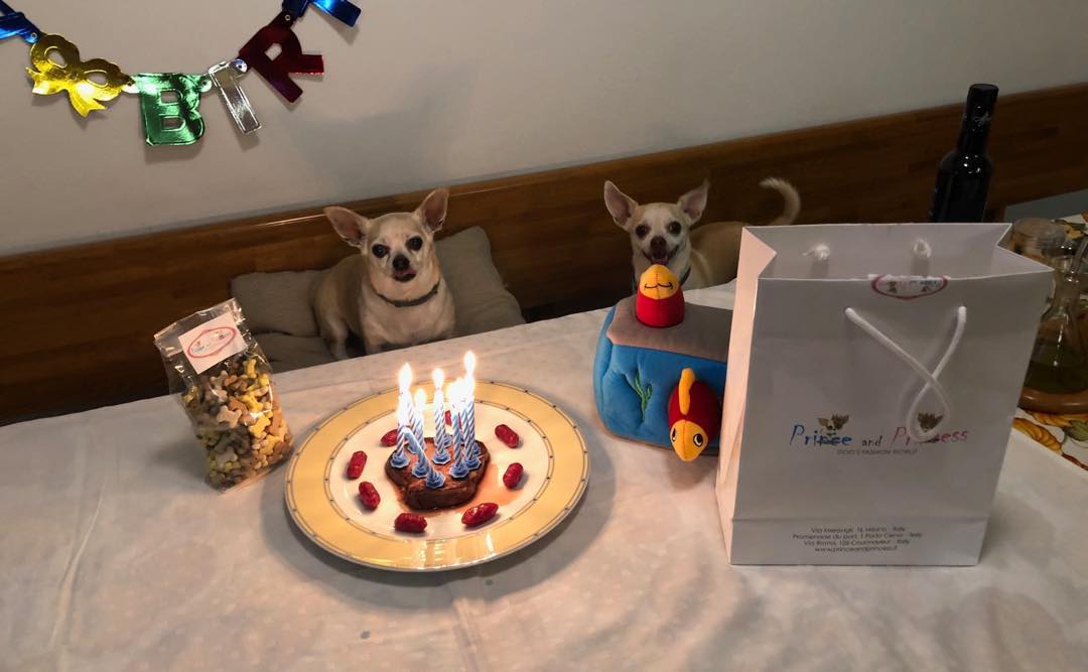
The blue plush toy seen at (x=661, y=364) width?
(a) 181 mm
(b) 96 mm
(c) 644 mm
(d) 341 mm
(a)
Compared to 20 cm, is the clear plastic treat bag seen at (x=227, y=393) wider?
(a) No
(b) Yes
(a)
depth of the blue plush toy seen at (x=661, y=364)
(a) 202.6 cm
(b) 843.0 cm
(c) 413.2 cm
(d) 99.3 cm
(d)
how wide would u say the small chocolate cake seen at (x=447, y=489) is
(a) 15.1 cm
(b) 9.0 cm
(b)
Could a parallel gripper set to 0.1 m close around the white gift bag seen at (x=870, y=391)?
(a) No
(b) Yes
(a)
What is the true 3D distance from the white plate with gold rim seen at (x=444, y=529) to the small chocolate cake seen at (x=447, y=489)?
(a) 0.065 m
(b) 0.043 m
(b)
